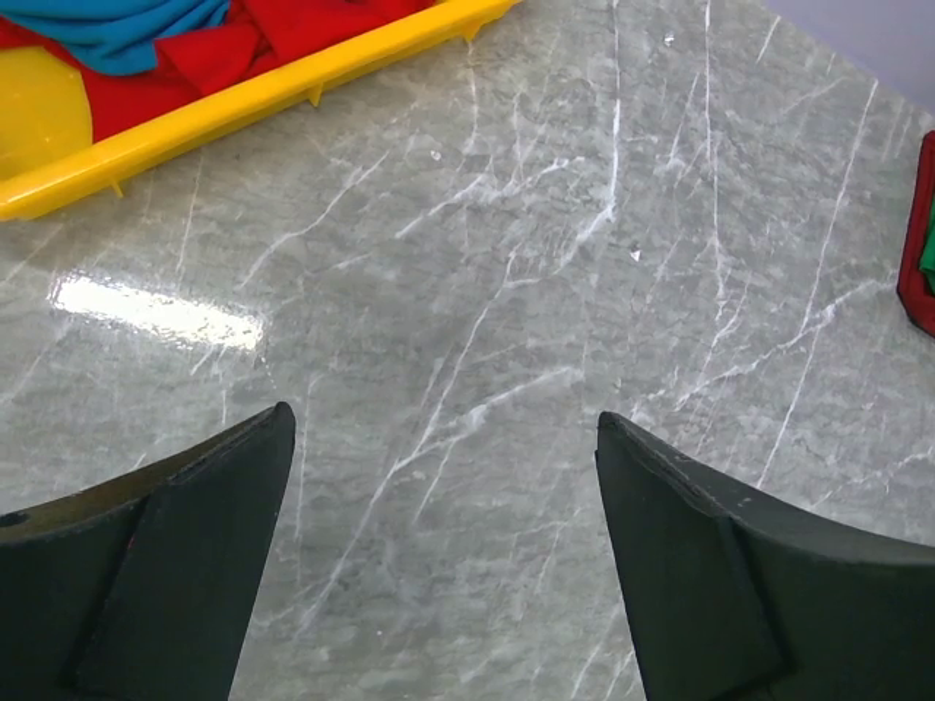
In a left-to-right scan of the image, is the cloth at column 108, row 35 met after or before the midpoint?
A. after
B. before
-> B.
Is the cloth at column 108, row 35 most distant from the right or left edge of the photo?
A. right
B. left
-> A.
